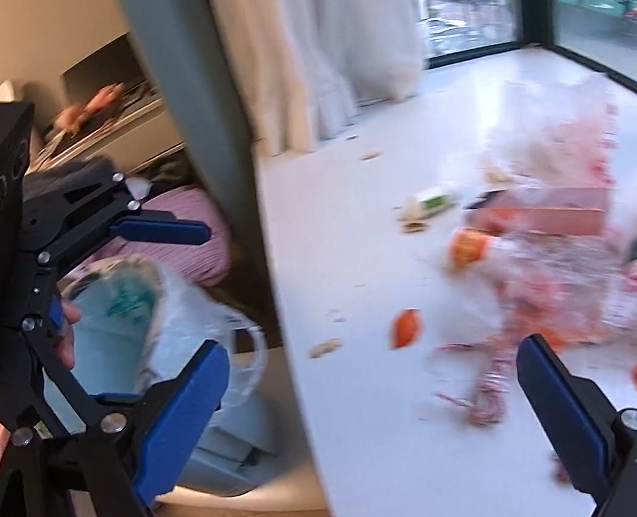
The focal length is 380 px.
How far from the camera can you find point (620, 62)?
1.740ft

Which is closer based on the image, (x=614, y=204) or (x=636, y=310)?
(x=636, y=310)

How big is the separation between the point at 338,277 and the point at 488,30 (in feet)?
2.607

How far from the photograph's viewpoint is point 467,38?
30.20 inches

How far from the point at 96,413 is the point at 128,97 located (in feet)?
3.487

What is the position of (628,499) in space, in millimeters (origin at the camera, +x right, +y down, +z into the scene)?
(54, 46, 39)

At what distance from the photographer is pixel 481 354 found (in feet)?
1.040

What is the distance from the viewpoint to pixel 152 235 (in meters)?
0.200

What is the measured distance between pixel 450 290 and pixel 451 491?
8.19 inches

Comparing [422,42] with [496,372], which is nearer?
[496,372]

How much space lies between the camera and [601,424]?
0.197 ft

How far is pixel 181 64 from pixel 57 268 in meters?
0.573

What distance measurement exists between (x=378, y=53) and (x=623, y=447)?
2.369 ft

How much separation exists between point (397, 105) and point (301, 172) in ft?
0.846

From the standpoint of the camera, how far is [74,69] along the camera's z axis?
0.983 metres

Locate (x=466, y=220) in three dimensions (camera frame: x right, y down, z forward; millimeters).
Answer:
(181, -47, 434)

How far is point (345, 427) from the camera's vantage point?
0.314m

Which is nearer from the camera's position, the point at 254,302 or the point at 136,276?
the point at 136,276

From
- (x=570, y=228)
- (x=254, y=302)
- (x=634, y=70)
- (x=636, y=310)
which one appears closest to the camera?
(x=636, y=310)

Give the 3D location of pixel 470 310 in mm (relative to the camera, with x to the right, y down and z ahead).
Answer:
(151, 53, 351)

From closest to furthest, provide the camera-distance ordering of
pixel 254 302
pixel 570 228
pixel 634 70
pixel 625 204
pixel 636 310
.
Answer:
pixel 636 310
pixel 570 228
pixel 625 204
pixel 634 70
pixel 254 302

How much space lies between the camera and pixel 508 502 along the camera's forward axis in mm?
220

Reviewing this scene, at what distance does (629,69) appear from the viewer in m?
0.514
